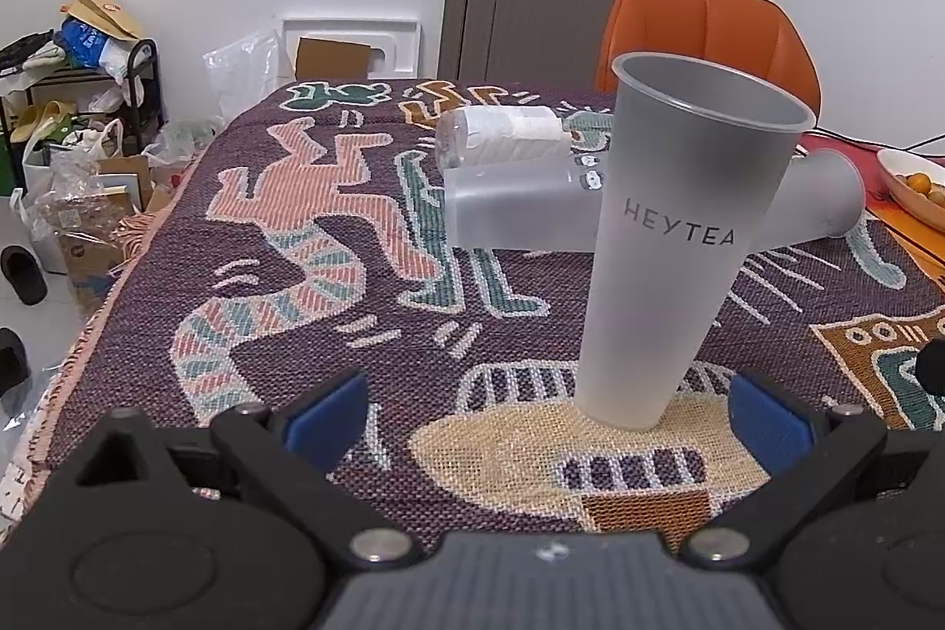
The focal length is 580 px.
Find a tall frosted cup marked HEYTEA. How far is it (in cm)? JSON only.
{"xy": [705, 138], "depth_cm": 19.7}
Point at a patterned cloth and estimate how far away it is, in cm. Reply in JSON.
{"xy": [300, 257], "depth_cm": 37.5}
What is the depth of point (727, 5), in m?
1.034
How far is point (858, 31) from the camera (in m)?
1.204
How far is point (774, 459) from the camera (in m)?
0.112
